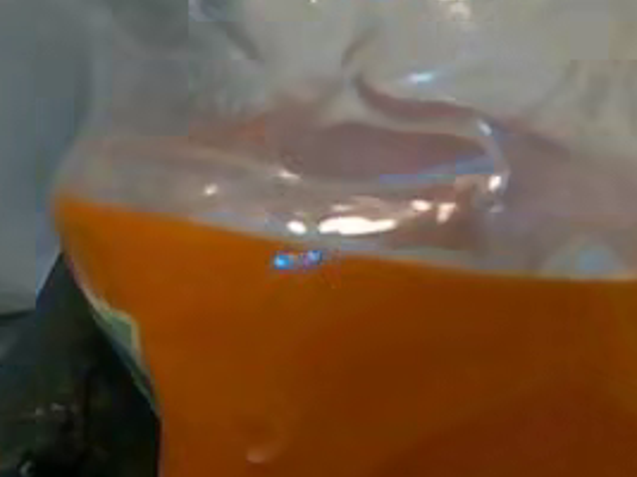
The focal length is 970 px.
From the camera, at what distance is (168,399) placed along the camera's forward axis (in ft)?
0.207

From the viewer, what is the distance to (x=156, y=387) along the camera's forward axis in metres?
0.064

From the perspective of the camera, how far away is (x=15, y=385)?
0.216ft

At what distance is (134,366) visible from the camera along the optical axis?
0.064 metres

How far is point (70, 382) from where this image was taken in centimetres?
6.4

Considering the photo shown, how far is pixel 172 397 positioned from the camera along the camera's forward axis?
0.063m
